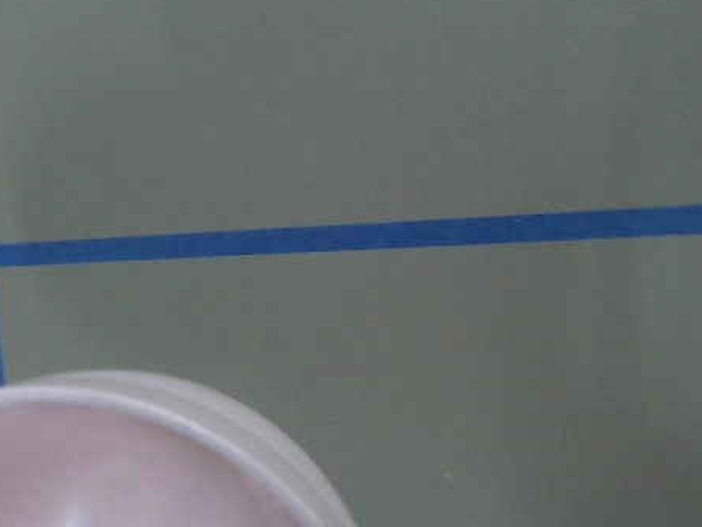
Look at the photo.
### Of point (x=66, y=515) and point (x=246, y=335), is the latter farther from the camera? Answer yes or no.
yes

### Can you tell me whether point (x=235, y=505) or point (x=224, y=44) is closer to the camera?
point (x=235, y=505)

### distance from camera to point (x=449, y=111)? Report lengths in mm.
~260 mm

### depth of point (x=544, y=125)
Report lengths in mm.
~255 mm

### How far away from the viewer does point (x=307, y=369) sit? Report lengths in mm.
~281 mm

